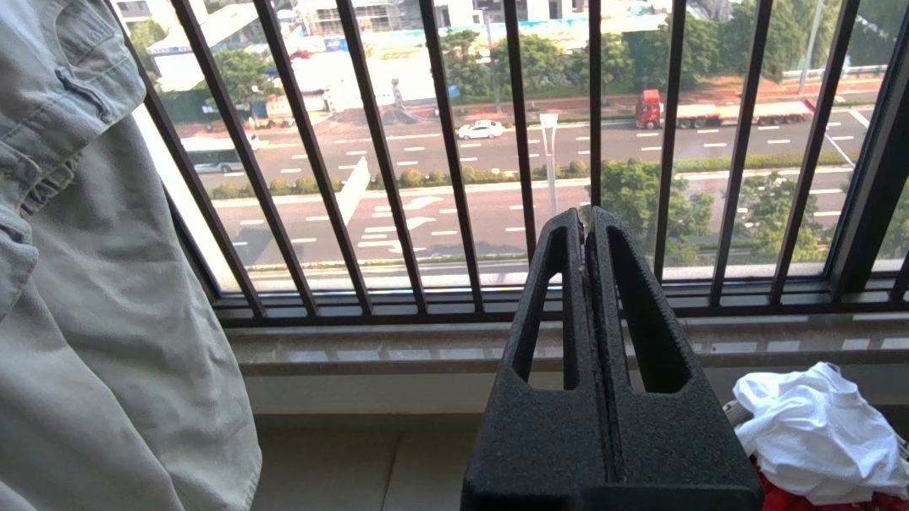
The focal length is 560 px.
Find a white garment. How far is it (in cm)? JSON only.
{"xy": [818, 436], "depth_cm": 80.4}
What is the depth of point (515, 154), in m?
0.99
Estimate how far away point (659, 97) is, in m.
0.91
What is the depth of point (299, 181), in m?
1.04
